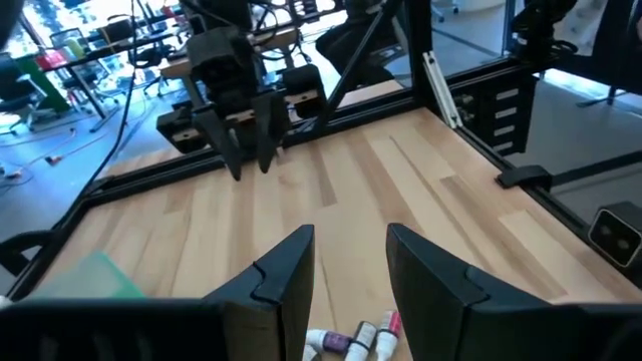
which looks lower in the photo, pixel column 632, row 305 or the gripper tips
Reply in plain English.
In the photo, pixel column 632, row 305 appears lower than the gripper tips.
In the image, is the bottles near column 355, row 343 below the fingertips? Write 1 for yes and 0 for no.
1.
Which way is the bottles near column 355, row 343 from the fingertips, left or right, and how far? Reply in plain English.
Lining my fingers up with the bottles near column 355, row 343 takes a sideways move of 1.9 centimetres right.
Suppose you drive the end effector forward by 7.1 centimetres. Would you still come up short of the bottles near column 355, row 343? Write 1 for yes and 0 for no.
1
